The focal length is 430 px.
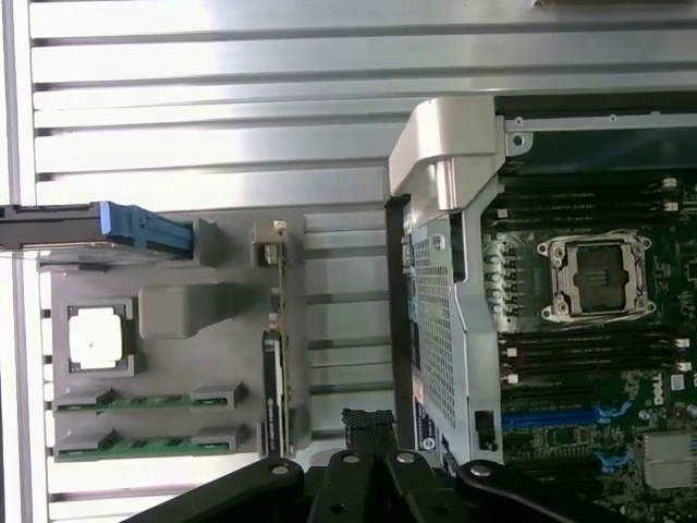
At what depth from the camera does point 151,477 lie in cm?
36.8

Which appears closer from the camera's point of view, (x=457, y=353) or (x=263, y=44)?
(x=457, y=353)

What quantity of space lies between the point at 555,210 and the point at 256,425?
0.315 metres

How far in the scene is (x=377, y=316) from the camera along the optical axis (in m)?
0.382

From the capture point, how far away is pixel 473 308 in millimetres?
223

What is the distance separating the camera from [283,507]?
95 mm

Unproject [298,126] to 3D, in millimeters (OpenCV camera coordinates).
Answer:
(-43, -125, 383)

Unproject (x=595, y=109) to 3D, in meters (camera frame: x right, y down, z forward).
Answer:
(0.128, -0.081, 0.220)

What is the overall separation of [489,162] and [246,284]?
0.748ft

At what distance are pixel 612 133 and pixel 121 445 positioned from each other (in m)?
0.415

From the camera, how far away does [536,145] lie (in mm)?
248

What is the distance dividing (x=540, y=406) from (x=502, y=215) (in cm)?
16.8

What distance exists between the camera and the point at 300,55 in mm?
383

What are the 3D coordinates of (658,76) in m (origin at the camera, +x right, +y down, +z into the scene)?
(0.287, -0.175, 0.391)

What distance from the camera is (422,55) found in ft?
1.268

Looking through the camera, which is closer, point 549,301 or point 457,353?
point 457,353

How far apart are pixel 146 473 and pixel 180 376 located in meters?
0.092

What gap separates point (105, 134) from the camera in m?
0.376

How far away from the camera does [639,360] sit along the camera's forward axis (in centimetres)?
36.9

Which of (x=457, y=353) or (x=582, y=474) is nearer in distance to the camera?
(x=457, y=353)

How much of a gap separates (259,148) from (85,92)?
0.162 metres
